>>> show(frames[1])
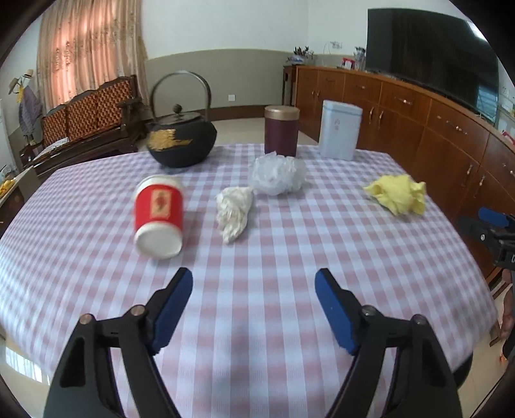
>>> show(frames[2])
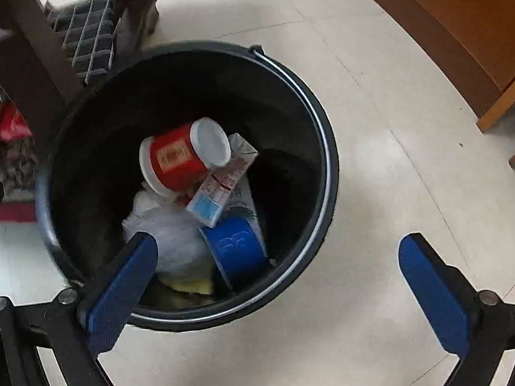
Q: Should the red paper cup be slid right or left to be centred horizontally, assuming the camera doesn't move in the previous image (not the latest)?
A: right
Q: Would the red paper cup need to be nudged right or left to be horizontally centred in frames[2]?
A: right
